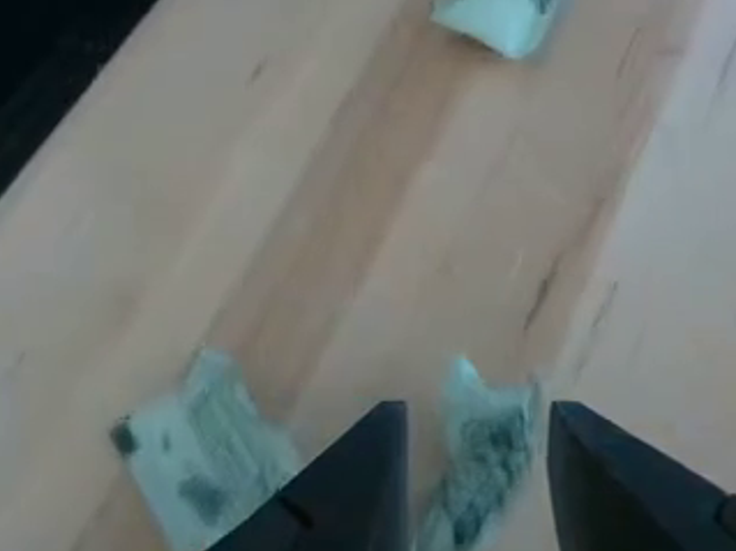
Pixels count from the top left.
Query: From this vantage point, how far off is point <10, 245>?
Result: 182 millimeters.
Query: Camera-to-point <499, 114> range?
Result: 174 millimeters.
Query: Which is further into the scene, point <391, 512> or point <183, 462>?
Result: Point <183, 462>.
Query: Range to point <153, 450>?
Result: 146 millimeters.
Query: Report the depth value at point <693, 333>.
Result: 139 millimeters.
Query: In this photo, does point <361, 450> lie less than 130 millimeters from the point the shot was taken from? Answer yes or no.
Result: Yes.
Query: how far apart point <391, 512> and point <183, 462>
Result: 71 millimeters.
